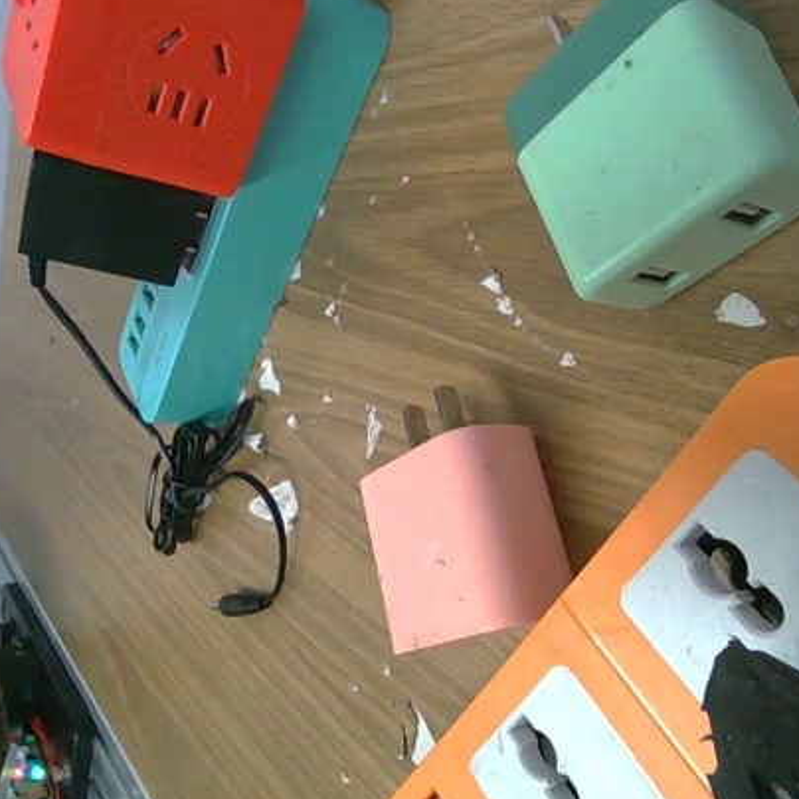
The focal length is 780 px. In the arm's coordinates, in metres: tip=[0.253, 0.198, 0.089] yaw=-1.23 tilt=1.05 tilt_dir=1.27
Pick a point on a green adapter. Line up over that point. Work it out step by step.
Green adapter: at (669, 131)
Going straight down, the gripper lands at: (603, 647)
Error right in the picture ~ 0.014 m
Error up in the picture ~ 0.082 m
Picture right, in the arm's axes = (cos(yaw), sin(yaw)) = (cos(-1.23), sin(-1.23)) = (0.334, -0.942)
Picture up, in the arm's axes = (-sin(yaw), cos(yaw)) = (0.942, 0.334)
Move = error right * picture right + error up * picture up = 0.014 * (0.334, -0.942) + 0.082 * (0.942, 0.334) = (0.082, 0.014) m
Goal = tip + move = (0.253, 0.198) + (0.082, 0.014) = (0.335, 0.212) m
Length of the move = sqrt(0.082**2 + 0.014**2) = 0.083 m
Lined up already (within 0.02 m)? 0.083 >= 0.02, so no
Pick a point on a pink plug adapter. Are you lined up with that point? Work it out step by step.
Pink plug adapter: at (467, 536)
Going straight down, the gripper lands at: (603, 647)
Error right in the picture ~ -0.035 m
Error up in the picture ~ 0.017 m
Picture right, in the arm's axes = (cos(yaw), sin(yaw)) = (cos(-1.23), sin(-1.23)) = (0.334, -0.942)
Picture up, in the arm's axes = (-sin(yaw), cos(yaw)) = (0.942, 0.334)
Move = error right * picture right + error up * picture up = -0.035 * (0.334, -0.942) + 0.017 * (0.942, 0.334) = (0.004, 0.039) m
Goal = tip + move = (0.253, 0.198) + (0.004, 0.039) = (0.257, 0.237) m
Length of the move = sqrt(0.004**2 + 0.039**2) = 0.039 m
Lined up (within 0.02 m)? 0.039 >= 0.02, so no
